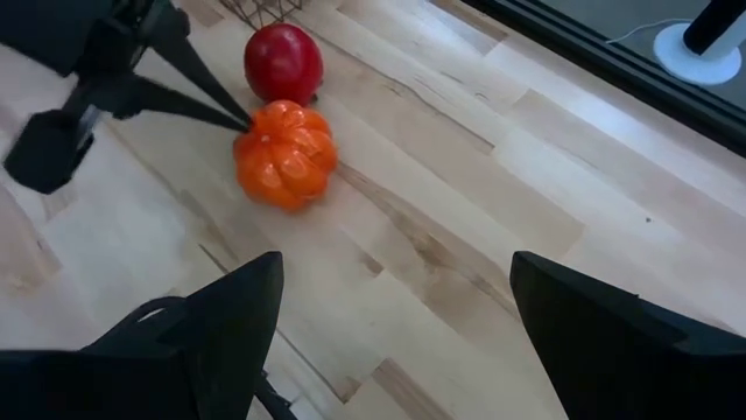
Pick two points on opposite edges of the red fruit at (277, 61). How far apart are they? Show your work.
Real size: about 6.7 cm
Endpoints: (244, 59), (323, 66)
Size in pixels = sqrt((323 - 244)^2 + (66 - 59)^2) = 79 px
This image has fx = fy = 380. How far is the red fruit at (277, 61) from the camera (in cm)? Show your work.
Depth = focal length * real size / size in pixels = 380 * 6.7 / 79 = 32.2 cm
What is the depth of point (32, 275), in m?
0.302
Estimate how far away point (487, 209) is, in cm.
30.6
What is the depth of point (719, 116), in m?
0.310
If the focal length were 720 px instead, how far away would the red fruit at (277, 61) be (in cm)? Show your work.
Depth = focal length * real size / size in pixels = 720 * 6.7 / 79 = 61.1 cm
